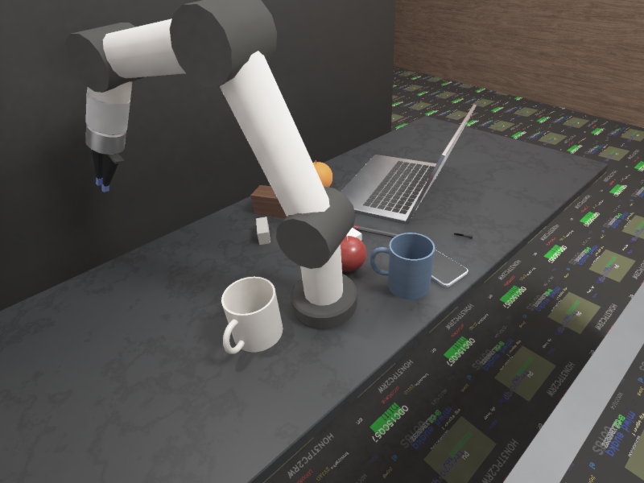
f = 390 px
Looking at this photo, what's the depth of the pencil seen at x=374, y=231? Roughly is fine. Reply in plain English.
Its depth is about 89 centimeters.
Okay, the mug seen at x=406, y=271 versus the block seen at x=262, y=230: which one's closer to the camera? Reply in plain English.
The mug.
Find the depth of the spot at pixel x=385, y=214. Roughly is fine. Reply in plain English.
Roughly 93 centimeters from the viewpoint.
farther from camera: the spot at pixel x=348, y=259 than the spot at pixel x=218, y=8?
Yep
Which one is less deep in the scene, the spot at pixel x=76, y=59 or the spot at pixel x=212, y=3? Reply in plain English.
the spot at pixel x=212, y=3
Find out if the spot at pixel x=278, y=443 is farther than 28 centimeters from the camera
Yep
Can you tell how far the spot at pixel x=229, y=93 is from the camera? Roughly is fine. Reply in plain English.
Close to 50 centimeters.
